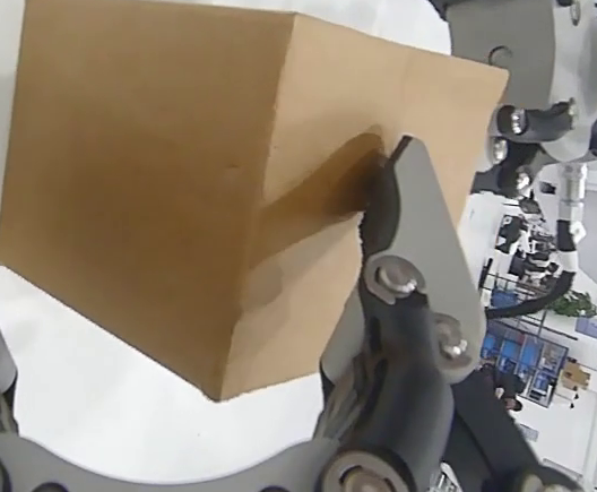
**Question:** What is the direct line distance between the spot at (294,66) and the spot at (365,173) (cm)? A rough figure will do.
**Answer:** That's roughly 4 centimetres.

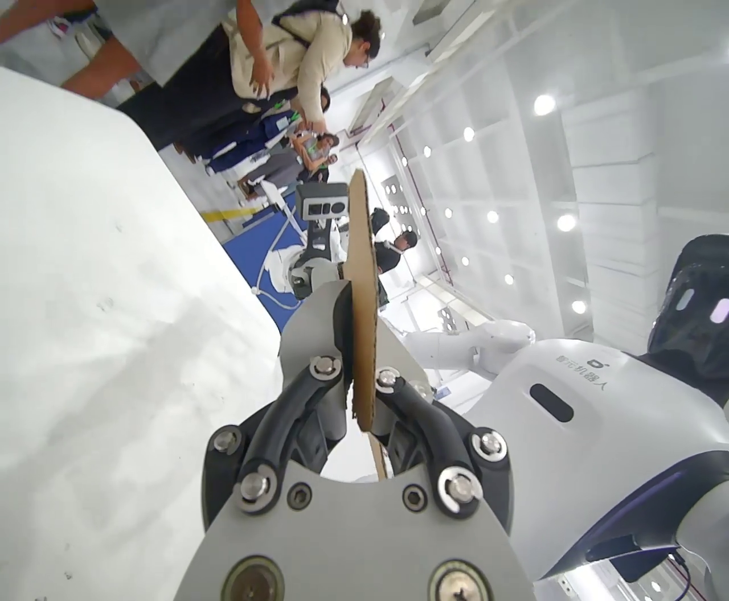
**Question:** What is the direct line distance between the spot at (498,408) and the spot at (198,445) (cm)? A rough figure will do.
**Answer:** That's roughly 42 centimetres.

